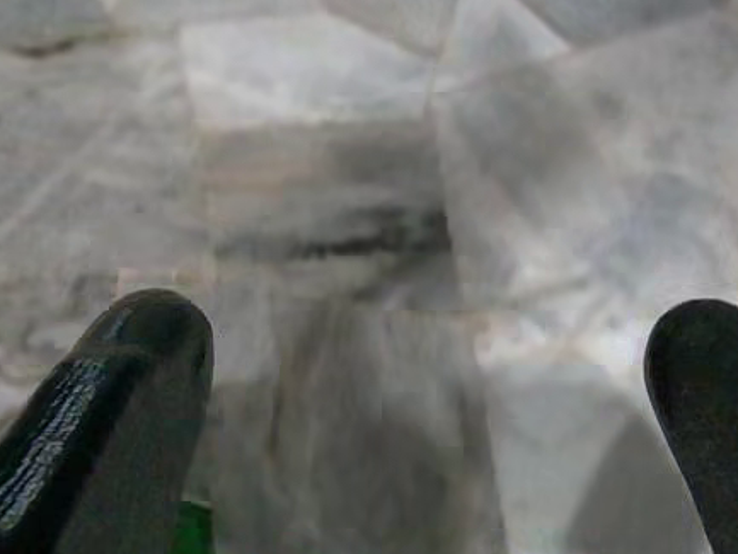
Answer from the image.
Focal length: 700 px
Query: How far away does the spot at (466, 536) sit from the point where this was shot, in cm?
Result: 67.9cm
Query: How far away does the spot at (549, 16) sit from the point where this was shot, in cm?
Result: 83.5cm
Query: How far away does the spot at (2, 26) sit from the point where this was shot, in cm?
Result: 90.1cm
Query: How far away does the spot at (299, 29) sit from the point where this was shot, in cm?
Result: 85.9cm
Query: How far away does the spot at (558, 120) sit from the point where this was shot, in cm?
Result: 79.6cm
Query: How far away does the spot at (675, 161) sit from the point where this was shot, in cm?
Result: 76.9cm
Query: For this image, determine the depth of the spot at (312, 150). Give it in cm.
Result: 81.6cm
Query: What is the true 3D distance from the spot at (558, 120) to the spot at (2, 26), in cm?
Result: 70.8cm
